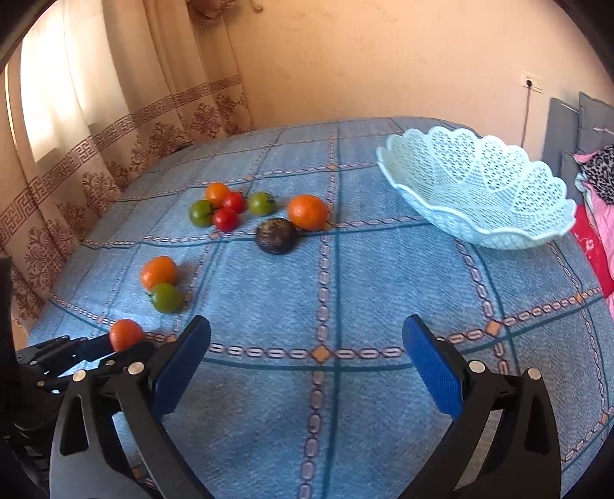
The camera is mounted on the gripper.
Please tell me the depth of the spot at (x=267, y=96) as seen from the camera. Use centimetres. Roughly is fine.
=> 97 cm.
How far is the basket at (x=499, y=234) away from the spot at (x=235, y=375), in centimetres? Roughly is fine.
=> roughly 20 cm
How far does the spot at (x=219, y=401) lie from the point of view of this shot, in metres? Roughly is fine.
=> 0.13 m.
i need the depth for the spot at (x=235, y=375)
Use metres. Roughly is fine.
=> Depth: 0.14 m.
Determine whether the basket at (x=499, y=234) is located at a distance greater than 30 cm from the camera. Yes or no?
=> no
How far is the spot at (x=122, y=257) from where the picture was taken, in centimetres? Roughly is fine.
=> Its depth is about 26 cm.
